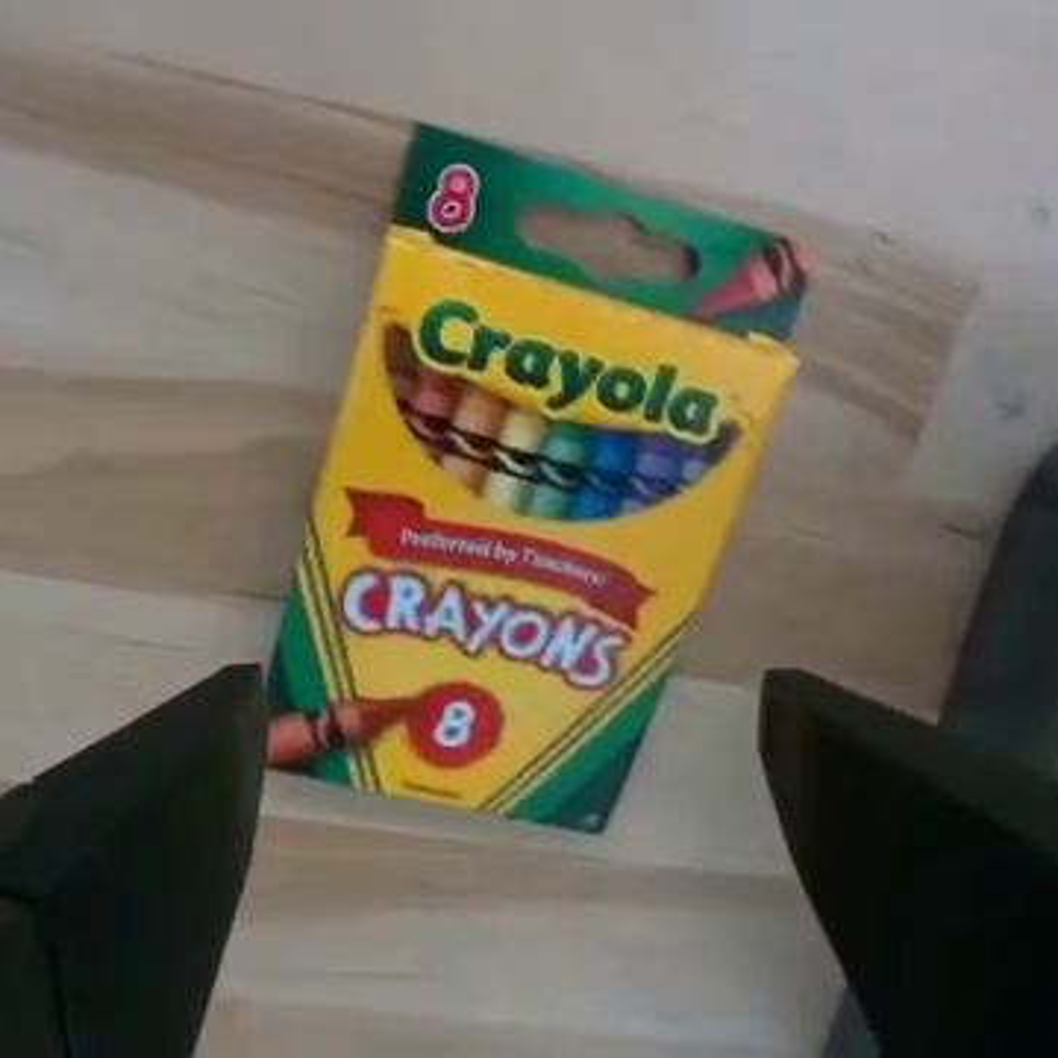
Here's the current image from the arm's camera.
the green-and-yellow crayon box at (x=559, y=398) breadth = 0.07 m.
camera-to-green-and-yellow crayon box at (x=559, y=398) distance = 0.17 m.
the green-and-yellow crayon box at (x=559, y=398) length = 0.12 m.
